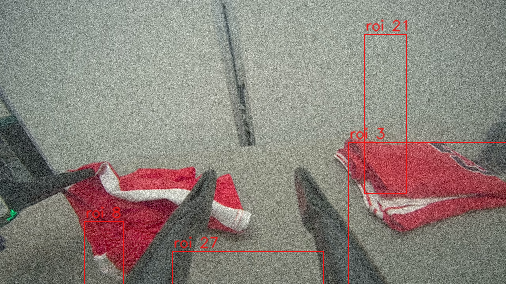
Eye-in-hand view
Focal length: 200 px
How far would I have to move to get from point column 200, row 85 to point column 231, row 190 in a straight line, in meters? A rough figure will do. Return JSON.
{"result_m": 0.53}
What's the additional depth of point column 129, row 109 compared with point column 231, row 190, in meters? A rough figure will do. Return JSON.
{"result_m": 0.47}
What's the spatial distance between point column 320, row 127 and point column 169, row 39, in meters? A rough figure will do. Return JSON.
{"result_m": 0.64}
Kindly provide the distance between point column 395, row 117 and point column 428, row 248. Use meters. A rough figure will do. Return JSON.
{"result_m": 0.68}
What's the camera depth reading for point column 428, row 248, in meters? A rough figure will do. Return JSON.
{"result_m": 0.20}
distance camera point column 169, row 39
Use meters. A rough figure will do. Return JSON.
{"result_m": 0.67}
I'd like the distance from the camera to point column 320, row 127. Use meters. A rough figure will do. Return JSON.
{"result_m": 0.77}
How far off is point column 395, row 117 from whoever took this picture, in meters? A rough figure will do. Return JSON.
{"result_m": 0.74}
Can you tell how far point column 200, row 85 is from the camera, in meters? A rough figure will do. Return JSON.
{"result_m": 0.73}
